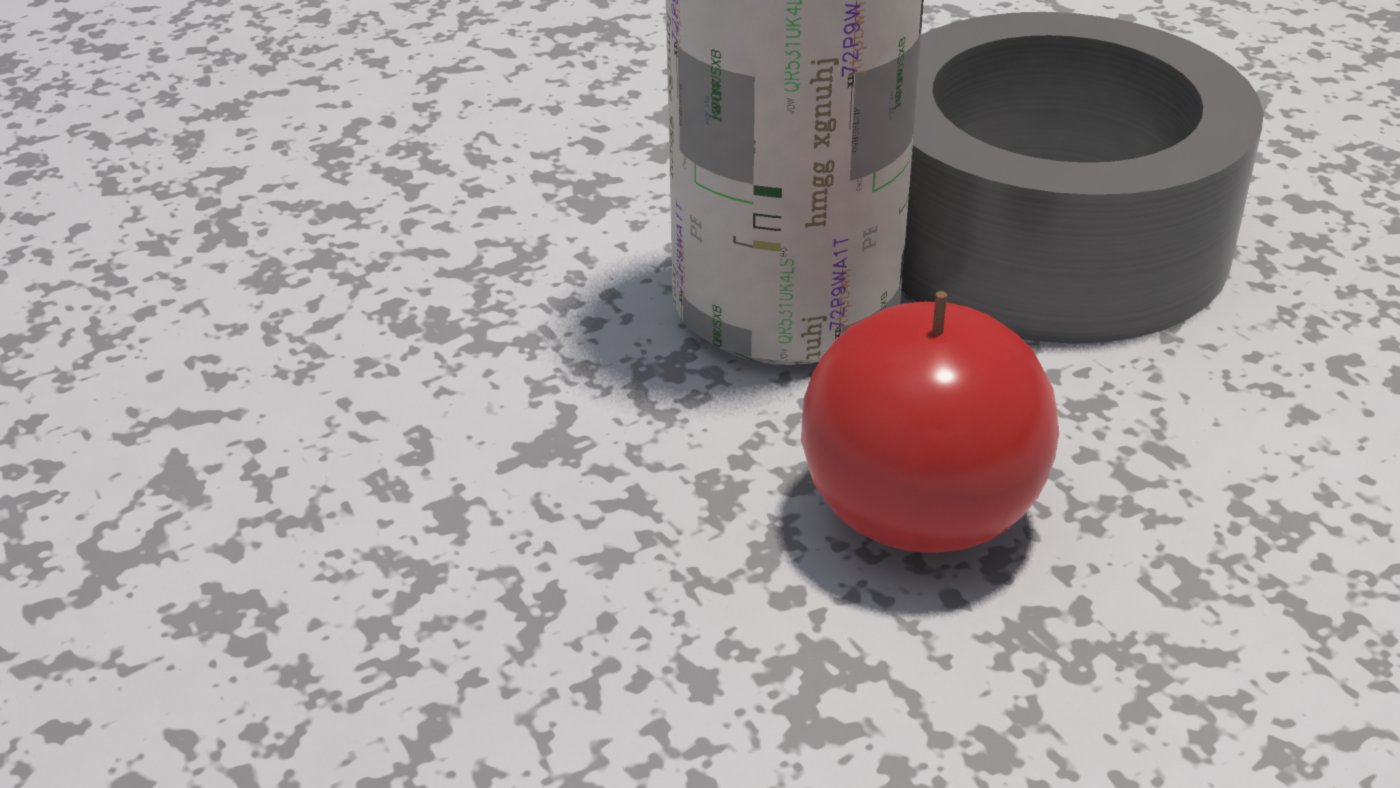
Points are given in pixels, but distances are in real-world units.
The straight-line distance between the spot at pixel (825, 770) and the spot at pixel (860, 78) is 0.16m.
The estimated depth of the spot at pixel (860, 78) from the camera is 0.40m.
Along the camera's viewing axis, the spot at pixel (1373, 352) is 0.46m out.
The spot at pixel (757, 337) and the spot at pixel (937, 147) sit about 0.07m from each other.
